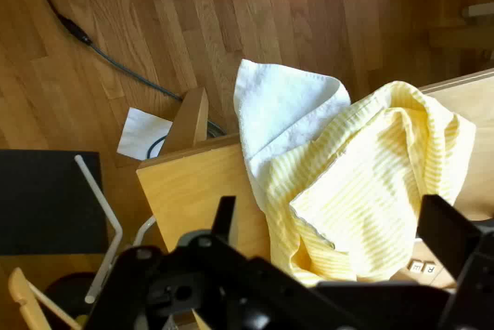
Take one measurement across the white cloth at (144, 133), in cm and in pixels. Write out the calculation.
True size ≈ 15.9 cm
Edges: (136, 158), (151, 114)
Apparent size = √((151 − 136)² + (158 − 114)²) = 46 px
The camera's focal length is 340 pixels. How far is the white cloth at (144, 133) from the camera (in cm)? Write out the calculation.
Depth = focal length × true size / apparent size = 340 × 15.9 / 46 = 117.5 cm
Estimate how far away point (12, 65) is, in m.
0.994
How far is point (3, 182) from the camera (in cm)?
111.1
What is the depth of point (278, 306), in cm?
8.0
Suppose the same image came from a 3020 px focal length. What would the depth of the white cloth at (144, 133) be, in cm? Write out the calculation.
Depth = focal length × true size / apparent size = 3020 × 15.9 / 46 = 1043.9 cm
